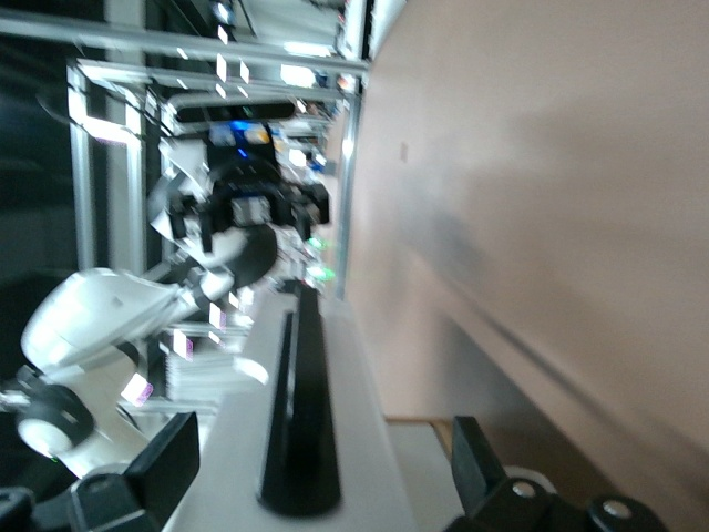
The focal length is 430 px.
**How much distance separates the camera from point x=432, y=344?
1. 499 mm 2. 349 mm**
1

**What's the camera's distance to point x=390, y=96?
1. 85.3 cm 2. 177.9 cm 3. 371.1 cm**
1

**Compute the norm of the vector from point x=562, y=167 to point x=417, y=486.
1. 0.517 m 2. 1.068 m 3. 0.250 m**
3

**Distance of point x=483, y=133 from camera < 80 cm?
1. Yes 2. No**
1

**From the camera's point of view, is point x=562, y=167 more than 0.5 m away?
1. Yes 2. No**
2

